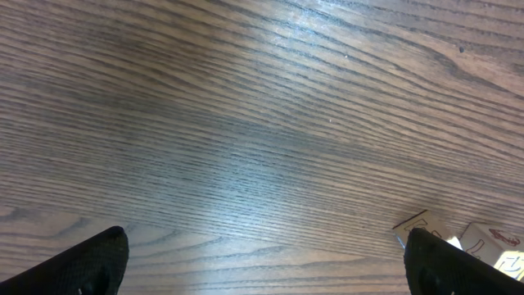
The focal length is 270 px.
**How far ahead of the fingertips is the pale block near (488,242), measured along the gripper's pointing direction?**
Looks like 7.5 centimeters.

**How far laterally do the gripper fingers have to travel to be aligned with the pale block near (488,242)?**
That's 16.9 centimeters right.

